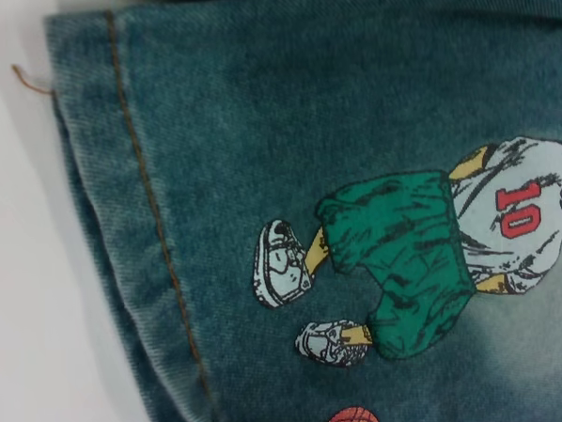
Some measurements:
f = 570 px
| the surface at (78, 36) observed depth (cm) | 14.0 |
| the surface at (43, 194) distance from lens (cm) | 14.8 |
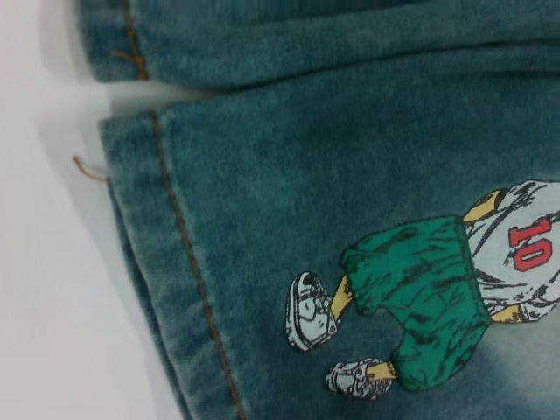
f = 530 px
| the surface at (353, 217) observed depth (cm) | 19.7 |
| the surface at (241, 339) distance from lens (cm) | 17.6 |
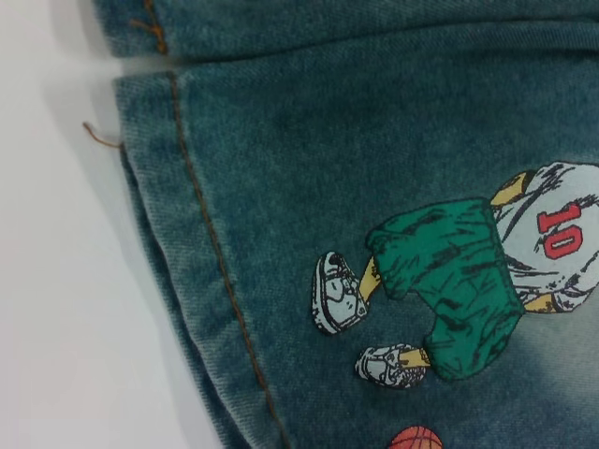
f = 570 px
| the surface at (28, 79) observed depth (cm) | 15.5 |
| the surface at (589, 402) distance from lens (cm) | 23.6 |
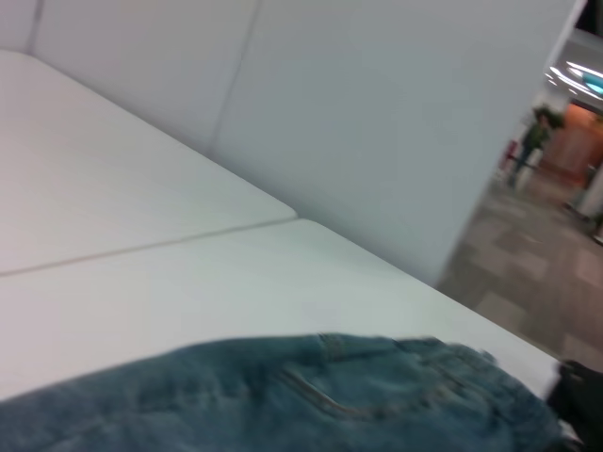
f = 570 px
| the surface at (182, 64) observed depth (cm) | 89.5 |
| the surface at (56, 357) distance from lens (cm) | 34.0 |
